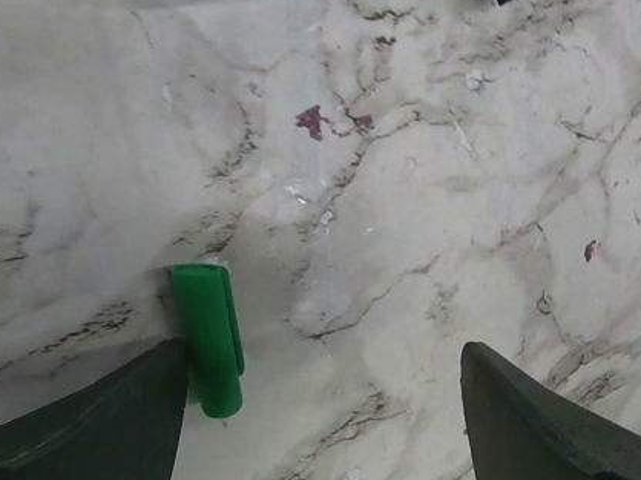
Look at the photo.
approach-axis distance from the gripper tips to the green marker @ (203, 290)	0.9 centimetres
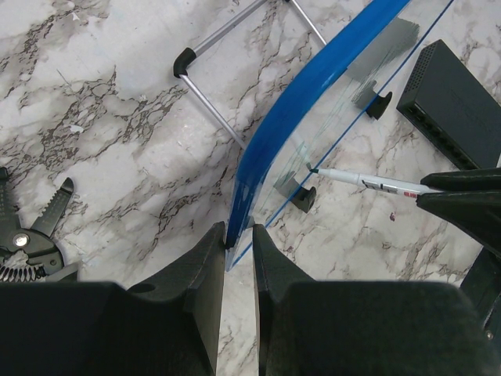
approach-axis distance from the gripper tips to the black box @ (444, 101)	22.5 centimetres
